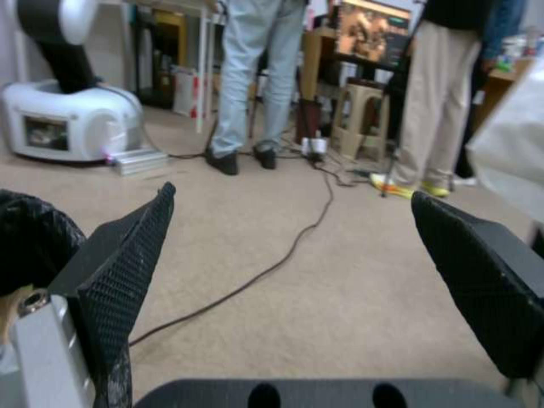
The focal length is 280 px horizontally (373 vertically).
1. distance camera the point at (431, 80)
About 129.0 centimetres.
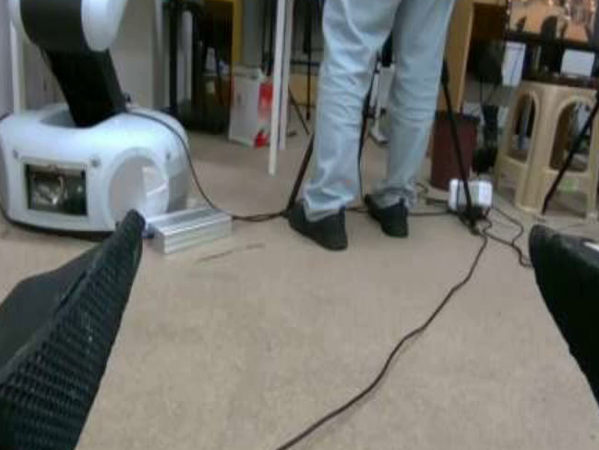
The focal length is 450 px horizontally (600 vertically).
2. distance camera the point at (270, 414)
About 70.9 centimetres.
